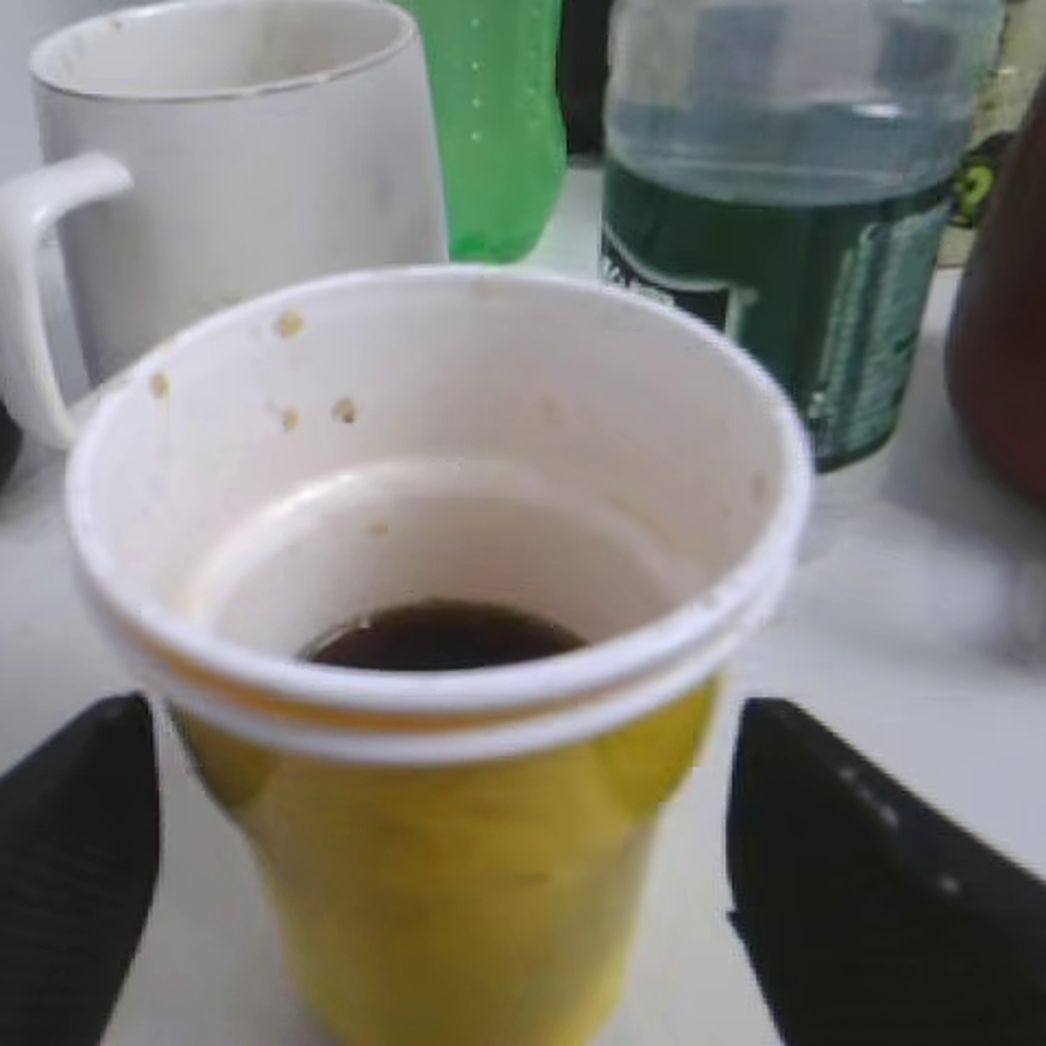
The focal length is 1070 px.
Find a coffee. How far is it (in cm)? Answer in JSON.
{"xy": [436, 633], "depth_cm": 14.4}
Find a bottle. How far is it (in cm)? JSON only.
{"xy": [789, 136], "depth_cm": 16.2}
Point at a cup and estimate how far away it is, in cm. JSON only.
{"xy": [247, 142], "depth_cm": 19.8}
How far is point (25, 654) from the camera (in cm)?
20.1
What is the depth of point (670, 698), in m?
0.092
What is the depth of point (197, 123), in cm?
19.5
